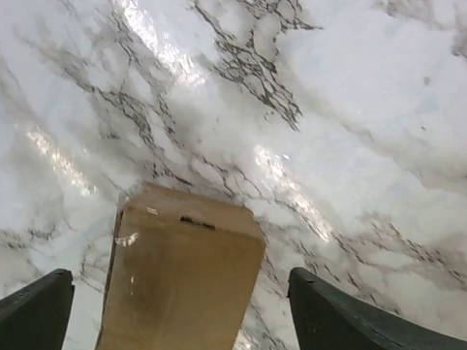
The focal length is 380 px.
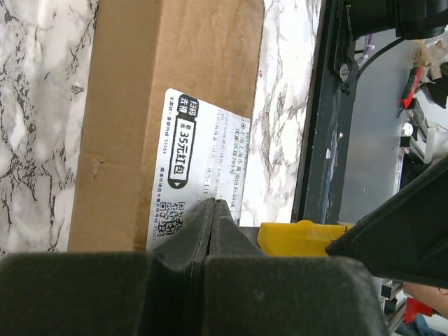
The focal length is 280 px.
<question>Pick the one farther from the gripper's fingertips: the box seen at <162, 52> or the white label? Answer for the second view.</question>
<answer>the box</answer>
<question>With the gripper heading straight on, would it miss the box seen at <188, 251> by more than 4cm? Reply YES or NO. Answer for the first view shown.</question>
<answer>NO</answer>
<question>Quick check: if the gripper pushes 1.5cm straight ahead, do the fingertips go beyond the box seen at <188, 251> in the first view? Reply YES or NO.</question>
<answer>NO</answer>
